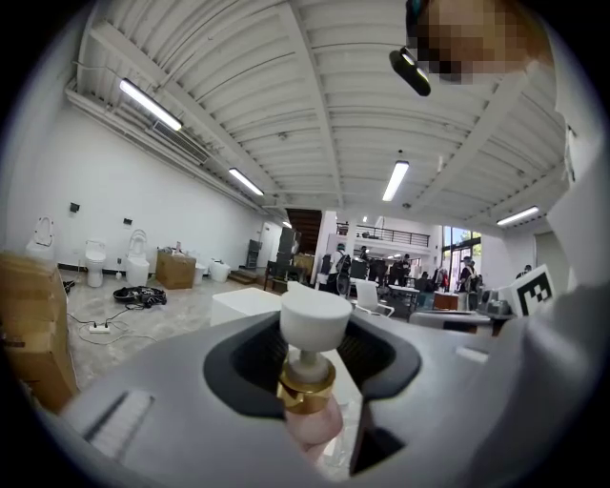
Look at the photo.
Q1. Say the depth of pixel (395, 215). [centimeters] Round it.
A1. ~357cm

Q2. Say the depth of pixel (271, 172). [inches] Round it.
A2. ~119in

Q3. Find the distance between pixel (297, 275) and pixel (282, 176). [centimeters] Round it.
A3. ~286cm

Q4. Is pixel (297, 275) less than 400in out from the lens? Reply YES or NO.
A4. YES

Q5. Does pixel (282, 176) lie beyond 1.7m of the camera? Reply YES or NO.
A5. YES

